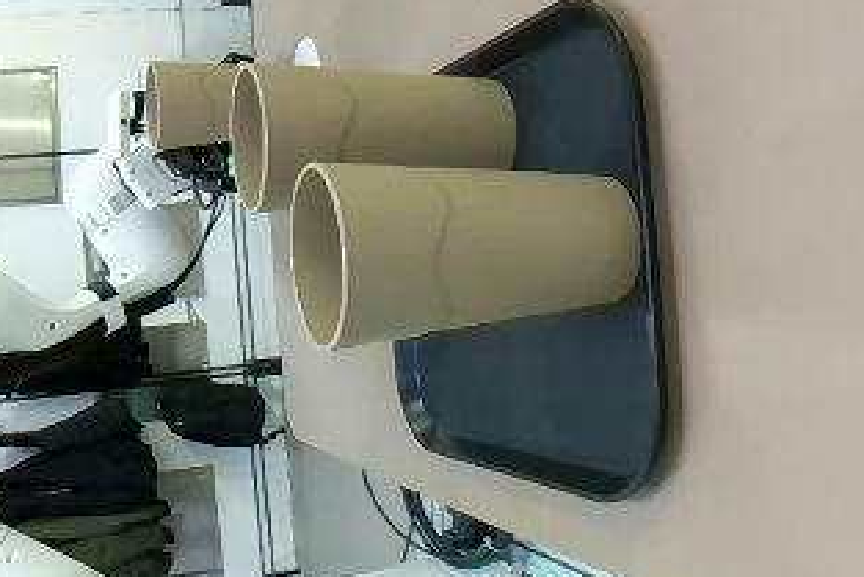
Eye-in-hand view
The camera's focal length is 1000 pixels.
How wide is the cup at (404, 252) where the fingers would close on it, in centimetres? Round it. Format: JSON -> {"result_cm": 7}
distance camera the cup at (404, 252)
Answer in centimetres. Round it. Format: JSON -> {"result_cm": 43}
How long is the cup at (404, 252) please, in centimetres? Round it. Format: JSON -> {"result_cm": 17}
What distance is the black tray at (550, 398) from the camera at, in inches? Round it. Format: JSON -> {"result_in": 23}
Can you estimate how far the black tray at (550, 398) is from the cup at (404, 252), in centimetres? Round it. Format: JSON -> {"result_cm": 20}
